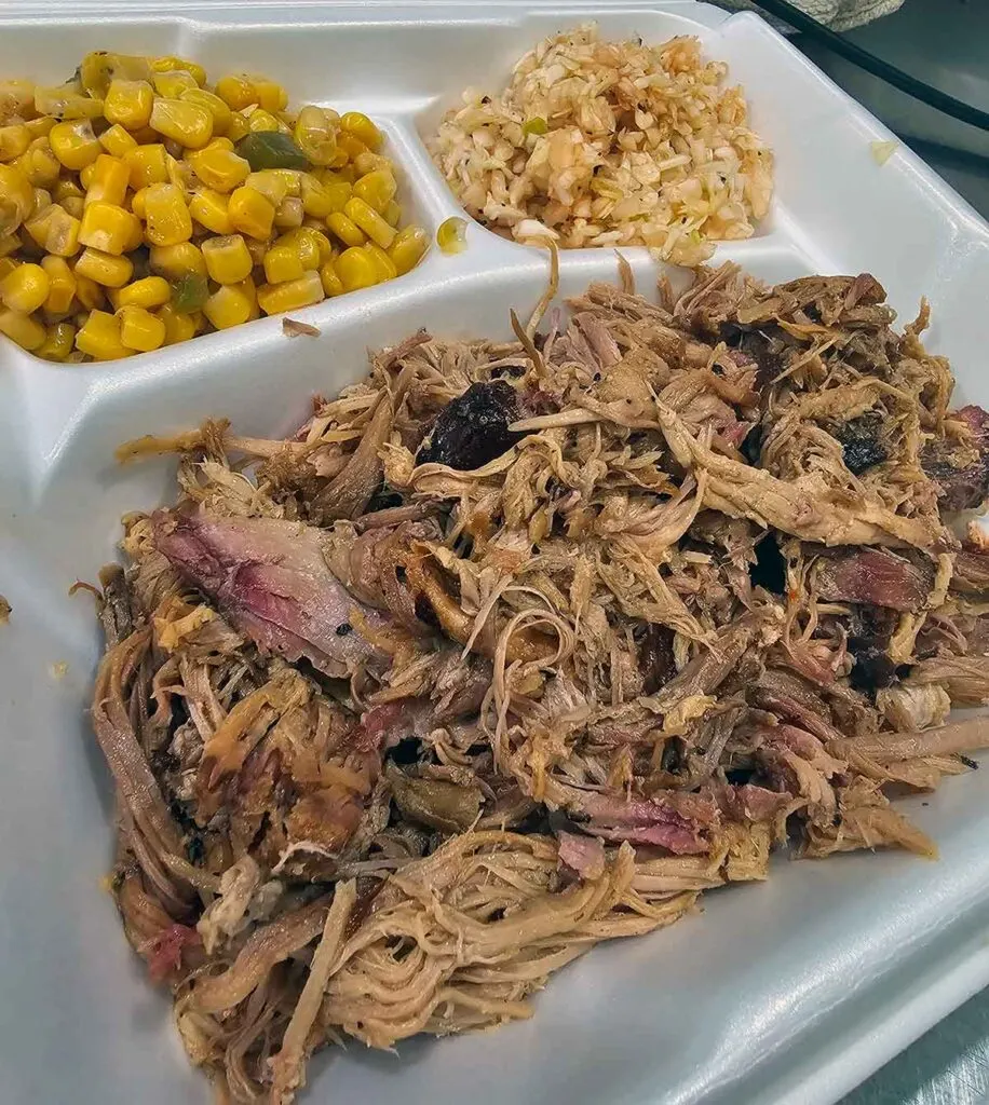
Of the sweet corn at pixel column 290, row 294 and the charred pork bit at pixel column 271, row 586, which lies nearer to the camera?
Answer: The charred pork bit.
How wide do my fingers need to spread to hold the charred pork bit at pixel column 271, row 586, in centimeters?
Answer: 2.0 centimeters.
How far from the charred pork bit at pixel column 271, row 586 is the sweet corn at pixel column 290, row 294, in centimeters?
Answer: 6.5 centimeters.
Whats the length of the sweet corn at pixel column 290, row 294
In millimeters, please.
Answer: 13 millimeters.
